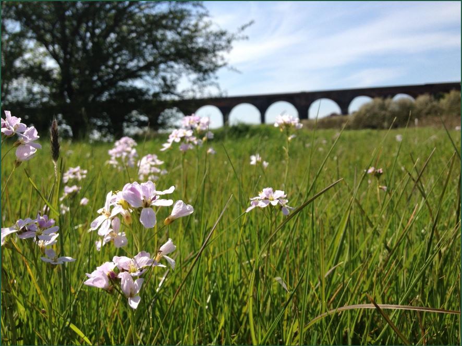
how big is the grass seed head lengthwise
a. 3.1 centimetres b. 1.1 centimetres c. 1.9 centimetres d. 0.7 centimetres

a

how wide the grass seed head is in centimetres?

0.7 centimetres

